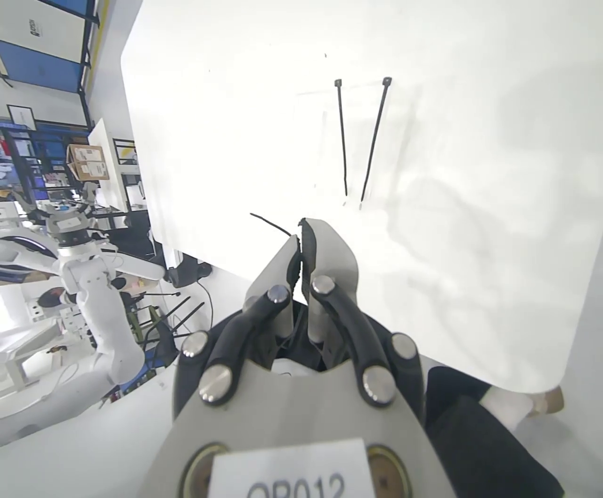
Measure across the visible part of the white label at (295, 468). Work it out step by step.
Physical size ~ 3.3 cm
Opposite edges: (212, 468), (368, 468)
Size in the image = 368 - 212 = 156 px
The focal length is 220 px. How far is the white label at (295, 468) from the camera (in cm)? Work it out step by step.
Distance = focal length * physical size / size in the image = 220 * 3.3 / 156 = 4.7 cm
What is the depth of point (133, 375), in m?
0.66
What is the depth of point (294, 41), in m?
0.23
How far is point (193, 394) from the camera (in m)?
0.06
